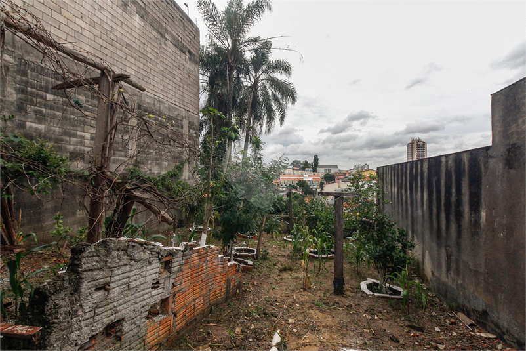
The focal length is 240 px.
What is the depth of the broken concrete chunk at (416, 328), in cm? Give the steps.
Endpoints: (407, 325), (424, 330)
Real size ~ 23.8 cm
Apparent size = sqrt((424 - 407)**2 + (330 - 325)**2) = 18 px
Distance from the camera = focal length * real size / apparent size = 240 * 23.8 / 18 = 317.3 cm
